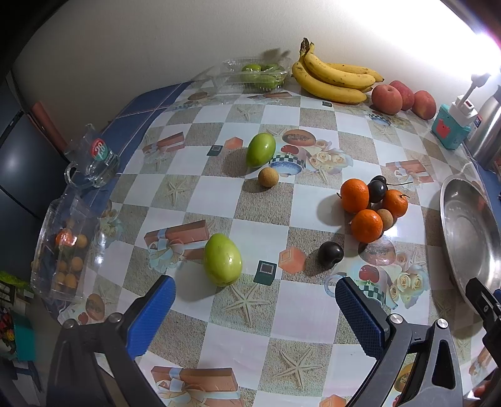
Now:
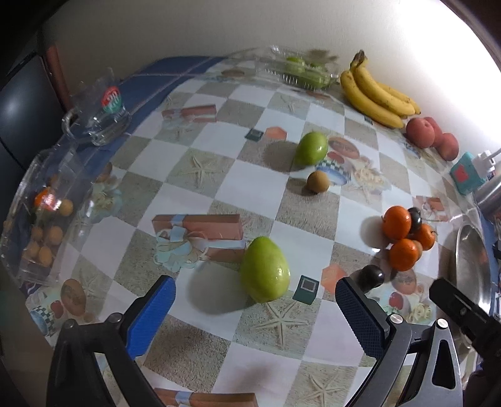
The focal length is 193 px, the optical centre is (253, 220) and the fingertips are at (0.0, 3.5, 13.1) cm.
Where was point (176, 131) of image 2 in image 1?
[154, 162]
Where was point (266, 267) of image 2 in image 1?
[215, 256]
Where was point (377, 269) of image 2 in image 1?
[333, 244]
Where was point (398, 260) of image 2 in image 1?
[359, 232]
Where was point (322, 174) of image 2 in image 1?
[269, 170]
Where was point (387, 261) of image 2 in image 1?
[351, 235]
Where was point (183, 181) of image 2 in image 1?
[162, 203]
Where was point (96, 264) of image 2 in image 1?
[109, 279]
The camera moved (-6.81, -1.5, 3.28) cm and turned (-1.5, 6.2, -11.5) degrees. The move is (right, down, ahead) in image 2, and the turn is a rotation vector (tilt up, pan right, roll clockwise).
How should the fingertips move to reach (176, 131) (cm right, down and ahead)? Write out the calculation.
Same point in image 1: (154, 162)
Lens distortion: too large to triangulate
Estimated depth ≈ 23.9 cm
Right of the camera ≈ -11.1 cm
Down from the camera ≈ -12.9 cm
Offset = (right, down, depth) − fingertips = (-11.1, -12.9, 23.9) − (0.0, 3.5, 13.1) = (-11.1, -16.4, 10.8) cm
Would closing now pinch that exact spot? no
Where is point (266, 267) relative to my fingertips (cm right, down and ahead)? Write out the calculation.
Same point in image 1: (215, 256)
Lens distortion: small
Without the rotation = (215, 256) rotated by (1.5, -6.2, 11.5) degrees = (187, 241)
Shift in x = 187 − 266 = -79 px
Pixels from centre = 187 − 253 = -66 px
Depth = (focal length × move right − pixels from centre × move ahead) ÷ shift = (193 × (-6.81) − (-66) × 3.28) ÷ (-79) = (-1314.33 − (-216.48)) ÷ (-79) = -1097.85 ÷ (-79) = 13.9 cm
Right of the camera = (x − centre x) × depth ÷ focal length = (266 − 253) × 13.9 ÷ 193 = 0.9 cm
Down from the camera = (y − centre y) × depth ÷ focal length = (267 − 220) × 13.9 ÷ 193 = 3.4 cm
Offset = (right, down, depth) − fingertips = (0.9, 3.4, 13.9) − (0.0, 3.5, 13.1) = (0.9, -0.1, 0.8) cm
Would closing now pinch that exact spot? maybe
